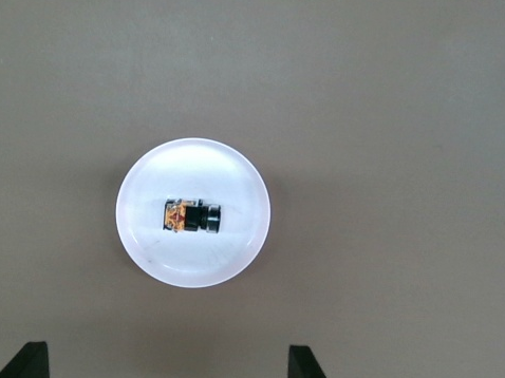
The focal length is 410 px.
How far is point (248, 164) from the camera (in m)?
0.484
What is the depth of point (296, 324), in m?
0.549
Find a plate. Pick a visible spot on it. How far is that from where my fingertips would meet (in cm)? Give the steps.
Where the fingertips would meet: pixel (172, 355), depth ≈ 16.4 cm
Plate: pixel (188, 168), depth ≈ 49.7 cm
Ahead = object depth - fingertip depth = 49.7 - 16.4 = 33.3 cm
Right of the fingertips ≈ -0.2 cm
Down from the fingertips ≈ -10.6 cm
Distance = sqrt(ahead^2 + right^2 + down^2) = sqrt(33.3^2 + (-0.2)^2 + (-10.6)^2) = 34.9 cm
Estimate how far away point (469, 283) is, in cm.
54.3
